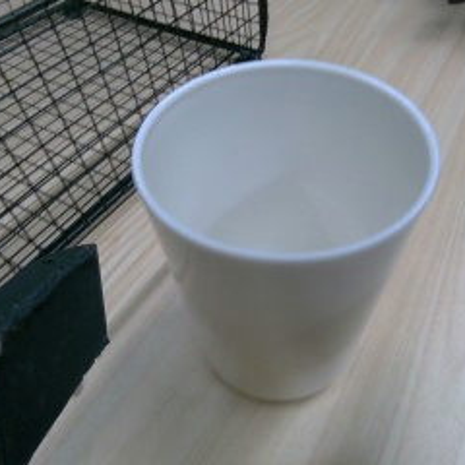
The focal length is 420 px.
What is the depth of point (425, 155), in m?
0.100
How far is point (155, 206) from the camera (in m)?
0.089
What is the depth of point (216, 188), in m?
0.141
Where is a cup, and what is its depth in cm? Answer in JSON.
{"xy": [285, 150], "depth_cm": 14.2}
